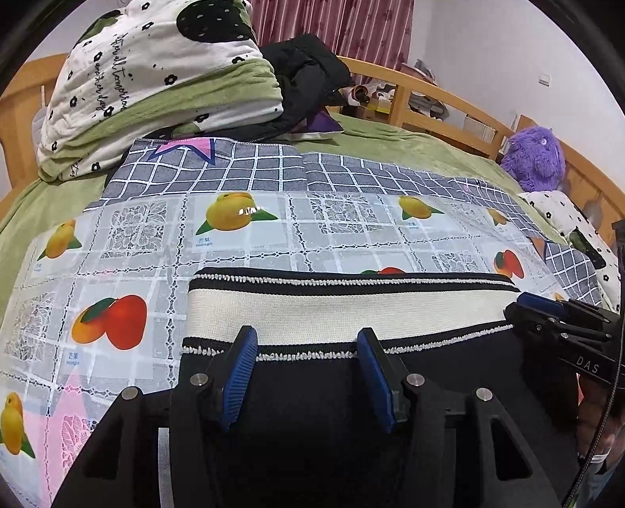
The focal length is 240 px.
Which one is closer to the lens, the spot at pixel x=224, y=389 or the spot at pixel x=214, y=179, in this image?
the spot at pixel x=224, y=389
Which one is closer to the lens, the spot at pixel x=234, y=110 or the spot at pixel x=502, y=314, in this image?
the spot at pixel x=502, y=314
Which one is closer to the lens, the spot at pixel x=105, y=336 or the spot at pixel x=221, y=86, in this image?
the spot at pixel x=105, y=336
